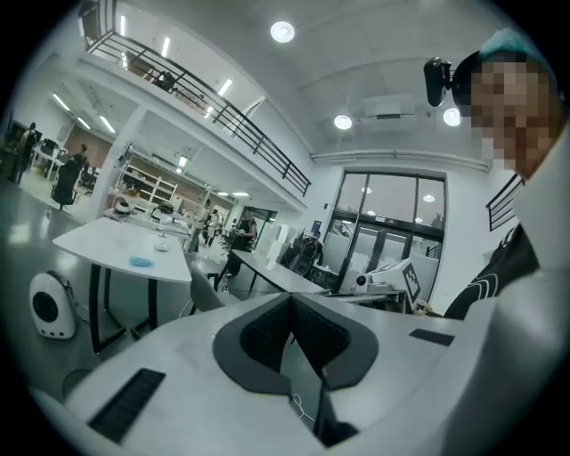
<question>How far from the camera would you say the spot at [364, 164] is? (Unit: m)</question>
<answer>4.05 m.</answer>
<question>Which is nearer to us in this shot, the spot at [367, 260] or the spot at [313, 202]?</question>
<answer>The spot at [367, 260].</answer>
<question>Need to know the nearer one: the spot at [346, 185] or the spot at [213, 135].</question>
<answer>The spot at [213, 135].</answer>
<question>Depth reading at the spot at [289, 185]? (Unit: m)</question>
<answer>4.26 m.</answer>
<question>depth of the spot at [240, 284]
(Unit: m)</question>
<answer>2.50 m.</answer>
